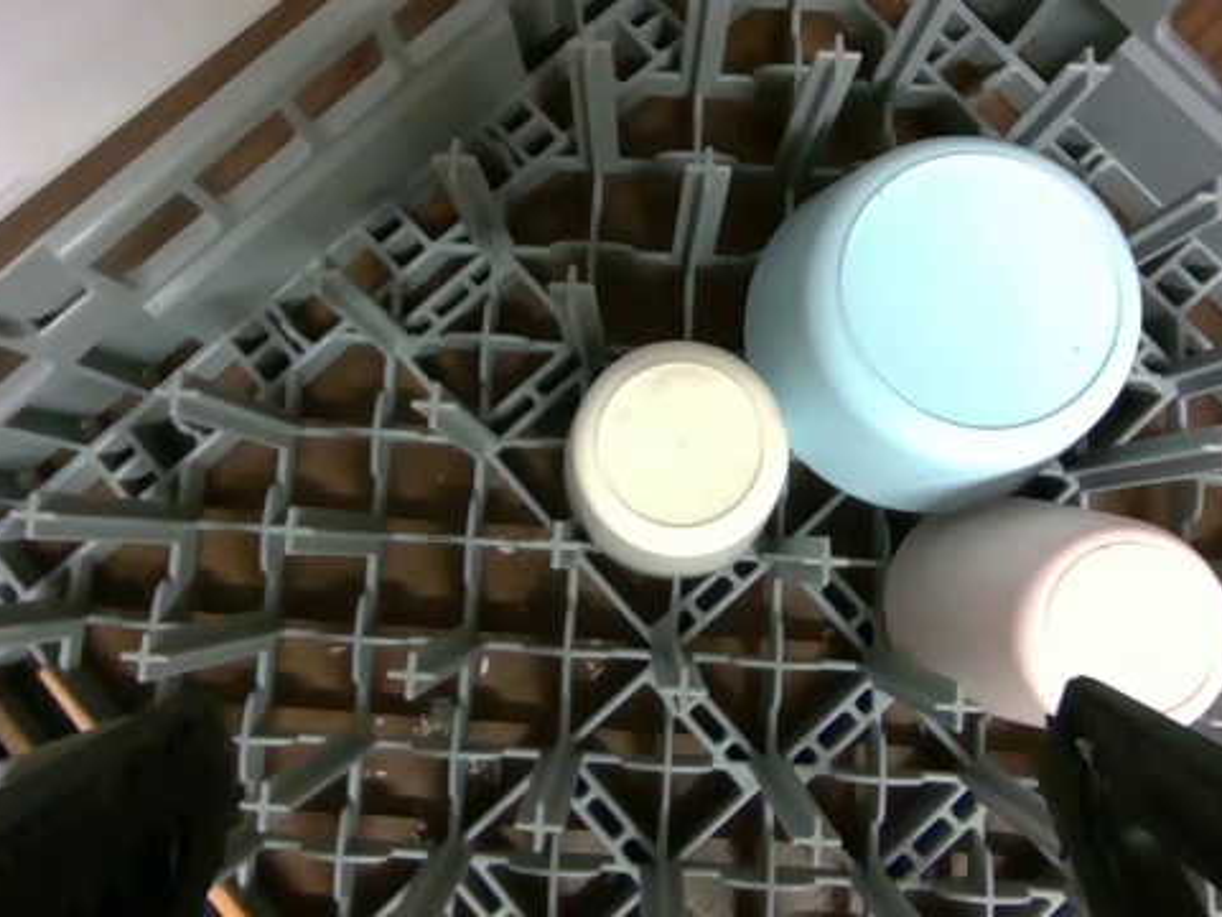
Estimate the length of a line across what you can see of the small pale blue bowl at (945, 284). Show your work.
Real size ≈ 10.0 cm
Edge pixels: (868, 164), (1024, 476)
Apparent size = √((1024 - 868)² + (476 - 164)²) = 349 px
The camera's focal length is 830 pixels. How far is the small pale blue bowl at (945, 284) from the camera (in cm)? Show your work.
Distance from the camera = focal length · real size / apparent size = 830 · 10.0 / 349 = 23.8 cm
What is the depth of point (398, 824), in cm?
30.8
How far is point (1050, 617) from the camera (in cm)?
21.9
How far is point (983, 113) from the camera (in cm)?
32.9
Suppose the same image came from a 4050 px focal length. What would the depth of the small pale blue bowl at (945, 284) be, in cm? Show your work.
Distance from the camera = focal length · real size / apparent size = 4050 · 10.0 / 349 = 116.0 cm
